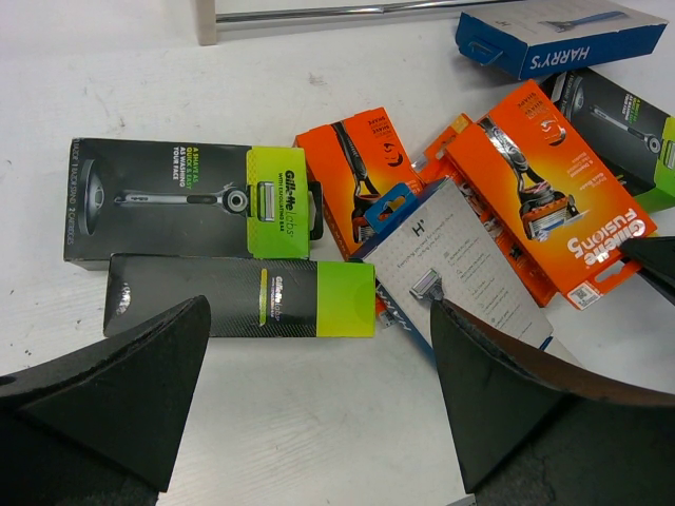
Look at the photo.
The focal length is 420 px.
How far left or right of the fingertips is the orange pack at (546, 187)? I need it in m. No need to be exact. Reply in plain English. The left/right displacement of the orange pack at (546, 187) relative to the tool tip is 0.20 m right.
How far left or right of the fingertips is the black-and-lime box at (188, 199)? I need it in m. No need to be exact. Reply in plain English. The left/right displacement of the black-and-lime box at (188, 199) relative to the tool tip is 0.11 m left.
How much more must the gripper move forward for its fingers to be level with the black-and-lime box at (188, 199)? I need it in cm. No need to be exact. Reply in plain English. The gripper's remaining advance to be level with the black-and-lime box at (188, 199) is 16 cm.
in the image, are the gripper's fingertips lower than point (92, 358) No.
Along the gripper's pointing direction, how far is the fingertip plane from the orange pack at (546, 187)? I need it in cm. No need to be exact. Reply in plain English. In the gripper's forward direction, the gap from the tips to the orange pack at (546, 187) measures 21 cm.
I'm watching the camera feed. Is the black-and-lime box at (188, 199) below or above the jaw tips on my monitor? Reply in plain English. In the picture, the black-and-lime box at (188, 199) is above the jaw tips.
